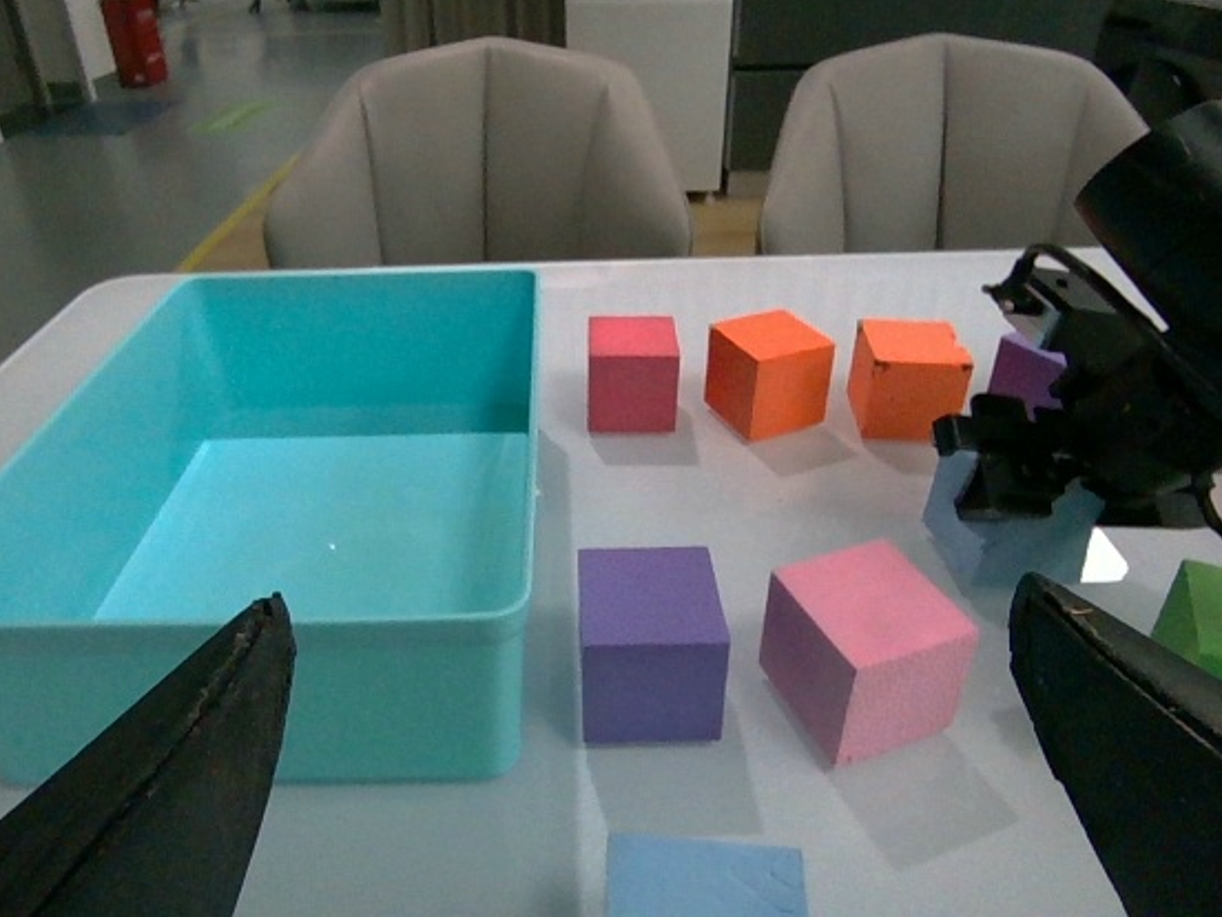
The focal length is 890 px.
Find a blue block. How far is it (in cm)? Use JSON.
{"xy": [658, 873], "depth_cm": 26.7}
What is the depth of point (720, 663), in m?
0.351
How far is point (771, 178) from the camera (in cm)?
100.1
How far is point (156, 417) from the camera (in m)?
0.530
